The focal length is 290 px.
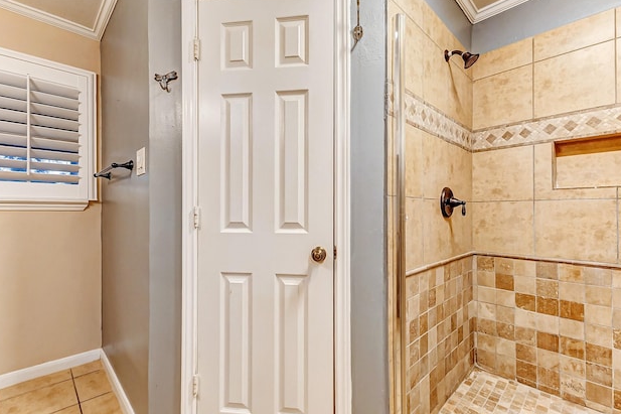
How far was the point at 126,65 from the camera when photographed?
5.23 feet

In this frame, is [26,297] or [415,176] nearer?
[415,176]

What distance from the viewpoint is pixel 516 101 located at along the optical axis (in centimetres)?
163

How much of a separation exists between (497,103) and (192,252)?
183cm

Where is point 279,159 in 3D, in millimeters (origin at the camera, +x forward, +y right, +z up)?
(1214, -131, 197)

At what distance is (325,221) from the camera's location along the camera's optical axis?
3.83 feet

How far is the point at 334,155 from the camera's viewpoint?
1.17m

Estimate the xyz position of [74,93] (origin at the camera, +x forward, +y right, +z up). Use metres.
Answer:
(2.03, -1.65, 0.80)

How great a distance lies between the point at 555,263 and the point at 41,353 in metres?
3.16

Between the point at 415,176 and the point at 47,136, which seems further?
the point at 47,136

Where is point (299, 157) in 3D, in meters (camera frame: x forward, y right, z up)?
(1.20, -0.05, 0.20)

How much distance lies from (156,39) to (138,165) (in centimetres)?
57

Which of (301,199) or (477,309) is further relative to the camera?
(477,309)

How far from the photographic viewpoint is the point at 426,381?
1.31 meters

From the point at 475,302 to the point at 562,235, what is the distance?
58 centimetres

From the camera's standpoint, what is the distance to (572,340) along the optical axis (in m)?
1.47

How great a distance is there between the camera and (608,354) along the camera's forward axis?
4.53 feet

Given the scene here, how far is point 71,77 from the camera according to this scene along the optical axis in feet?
6.64

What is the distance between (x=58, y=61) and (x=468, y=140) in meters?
2.73

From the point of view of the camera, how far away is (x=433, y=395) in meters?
1.36

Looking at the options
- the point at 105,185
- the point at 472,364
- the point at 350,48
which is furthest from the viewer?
the point at 105,185

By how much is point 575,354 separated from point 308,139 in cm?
171

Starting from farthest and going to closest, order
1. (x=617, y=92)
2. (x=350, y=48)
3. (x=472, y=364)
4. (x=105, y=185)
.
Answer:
(x=105, y=185) → (x=472, y=364) → (x=617, y=92) → (x=350, y=48)
